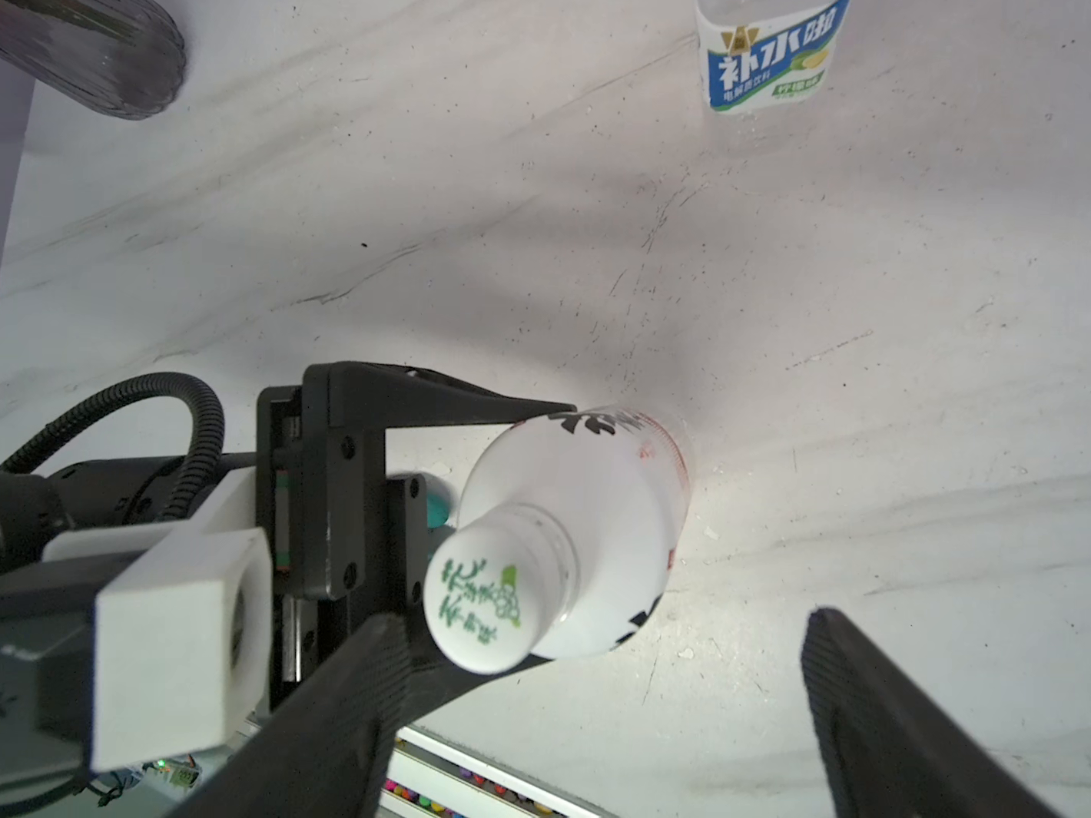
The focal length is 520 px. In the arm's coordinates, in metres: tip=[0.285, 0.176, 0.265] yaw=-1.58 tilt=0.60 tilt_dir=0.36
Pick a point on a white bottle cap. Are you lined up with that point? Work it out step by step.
White bottle cap: at (502, 570)
Going straight down, the gripper lands at: (654, 547)
Error right in the picture ≈ -0.027 m
Error up in the picture ≈ 0.006 m (as if seen from straight overhead; perspective puts the point's pixel below the landing spot)
Picture right, in the arm's axes = (cos(yaw), sin(yaw)) = (cos(-1.58), sin(-1.58)) = (-0.009, -1.000)
Picture up, in the arm's axes = (-sin(yaw), cos(yaw)) = (1.000, -0.009)
Move = error right * picture right + error up * picture up = -0.027 * (-0.009, -1.000) + 0.006 * (1.000, -0.009) = (0.006, 0.027) m
New position = tip + move = (0.285, 0.176) + (0.006, 0.027) = (0.291, 0.203) m
Length of the move = sqrt(0.006^2 + 0.027^2) = 0.028 m
Lined up (within 0.02 m)? 0.028 >= 0.02, so no
